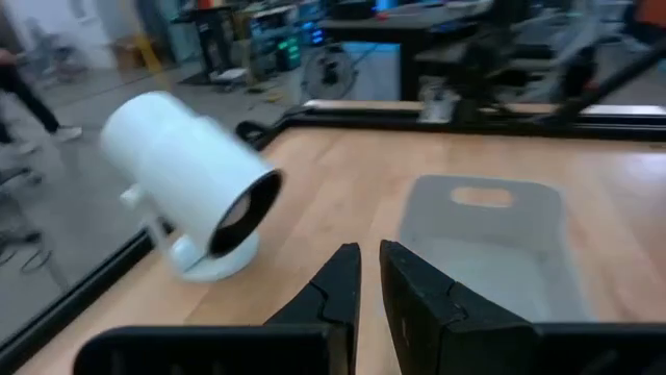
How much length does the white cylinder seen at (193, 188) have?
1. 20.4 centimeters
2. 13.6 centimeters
1

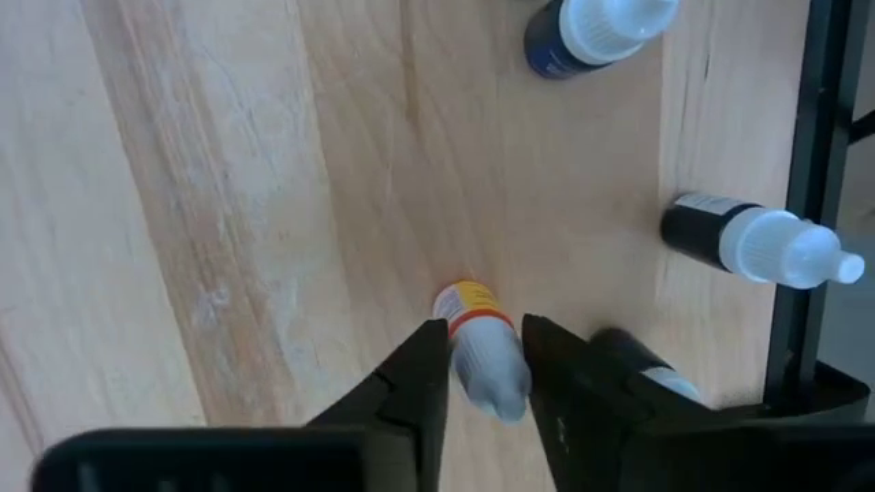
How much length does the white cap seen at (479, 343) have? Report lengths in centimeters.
2.3 centimeters

